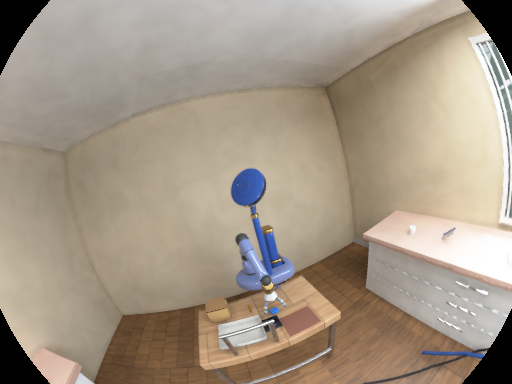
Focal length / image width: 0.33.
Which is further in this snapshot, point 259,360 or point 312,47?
point 312,47

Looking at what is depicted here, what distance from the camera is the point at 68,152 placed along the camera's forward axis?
4.637 feet

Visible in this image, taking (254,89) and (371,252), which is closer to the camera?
(371,252)

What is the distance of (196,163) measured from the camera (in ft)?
6.665

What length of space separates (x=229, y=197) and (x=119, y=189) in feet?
5.082

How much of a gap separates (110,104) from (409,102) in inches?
134.36

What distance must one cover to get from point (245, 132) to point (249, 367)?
9.090ft

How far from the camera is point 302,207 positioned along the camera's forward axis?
2473 mm

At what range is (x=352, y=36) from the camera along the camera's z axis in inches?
39.66

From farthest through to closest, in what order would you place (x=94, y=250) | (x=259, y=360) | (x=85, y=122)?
(x=94, y=250) > (x=85, y=122) > (x=259, y=360)

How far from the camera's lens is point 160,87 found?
4.625 feet

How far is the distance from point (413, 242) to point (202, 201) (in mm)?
2410

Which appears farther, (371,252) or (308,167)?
(308,167)

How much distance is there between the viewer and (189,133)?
197.5 cm

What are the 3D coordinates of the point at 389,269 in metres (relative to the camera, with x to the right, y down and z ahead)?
(1.408, 0.817, 1.264)

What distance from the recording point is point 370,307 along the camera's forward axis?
1.322 meters

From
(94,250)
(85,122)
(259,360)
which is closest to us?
(259,360)

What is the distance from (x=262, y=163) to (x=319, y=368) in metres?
2.478

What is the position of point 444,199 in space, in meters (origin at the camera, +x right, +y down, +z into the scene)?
(2.139, 0.085, 1.054)

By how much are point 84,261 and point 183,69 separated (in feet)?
9.719

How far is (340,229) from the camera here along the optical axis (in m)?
2.728

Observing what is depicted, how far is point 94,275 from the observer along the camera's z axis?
156.8 centimetres

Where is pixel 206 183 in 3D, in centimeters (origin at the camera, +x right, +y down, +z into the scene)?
(-62.7, -10.8, 208.4)
